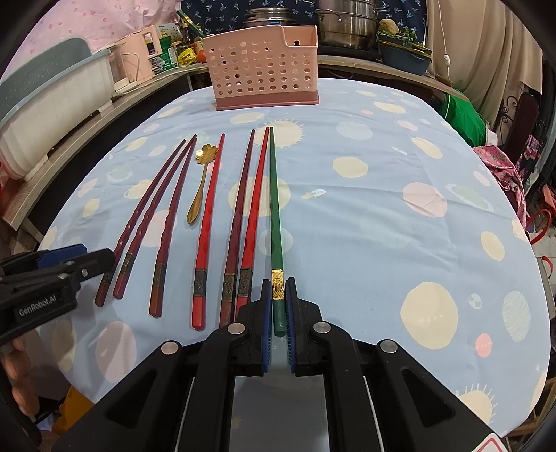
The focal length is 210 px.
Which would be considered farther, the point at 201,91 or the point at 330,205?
the point at 201,91

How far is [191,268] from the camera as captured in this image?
0.143 meters

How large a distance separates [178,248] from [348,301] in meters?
0.128

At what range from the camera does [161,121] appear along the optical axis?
355mm

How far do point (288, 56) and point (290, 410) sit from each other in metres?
0.402

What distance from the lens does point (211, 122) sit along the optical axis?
0.299 m

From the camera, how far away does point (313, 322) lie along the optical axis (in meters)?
0.079

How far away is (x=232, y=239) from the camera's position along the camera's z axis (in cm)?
15.5

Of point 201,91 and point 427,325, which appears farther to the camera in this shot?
point 201,91

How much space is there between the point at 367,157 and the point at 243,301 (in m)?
0.186

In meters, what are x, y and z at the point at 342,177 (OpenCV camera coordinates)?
(0.058, -0.051, 0.188)

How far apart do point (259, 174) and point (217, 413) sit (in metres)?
0.189

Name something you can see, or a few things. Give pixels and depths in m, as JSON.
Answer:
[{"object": "green chopstick", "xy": [274, 208], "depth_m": 0.168}, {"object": "basket", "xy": [260, 66], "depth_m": 0.268}]

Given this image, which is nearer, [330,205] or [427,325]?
[427,325]

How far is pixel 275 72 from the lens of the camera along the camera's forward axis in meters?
0.275

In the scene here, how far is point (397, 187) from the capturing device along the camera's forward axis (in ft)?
0.574

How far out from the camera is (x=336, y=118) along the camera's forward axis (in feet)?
0.878

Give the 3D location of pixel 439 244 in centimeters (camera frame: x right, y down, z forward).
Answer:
(12.5, 0.9, 13.6)
